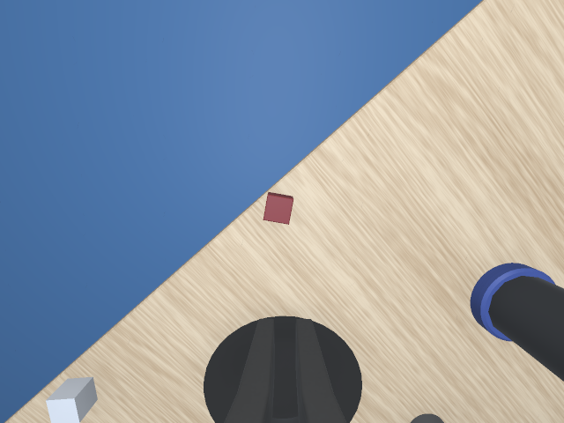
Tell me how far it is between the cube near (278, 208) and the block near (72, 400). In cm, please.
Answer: About 31.7 centimetres.
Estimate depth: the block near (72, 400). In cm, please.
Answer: About 31.0 centimetres.
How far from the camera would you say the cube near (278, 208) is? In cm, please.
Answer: About 28.2 centimetres.
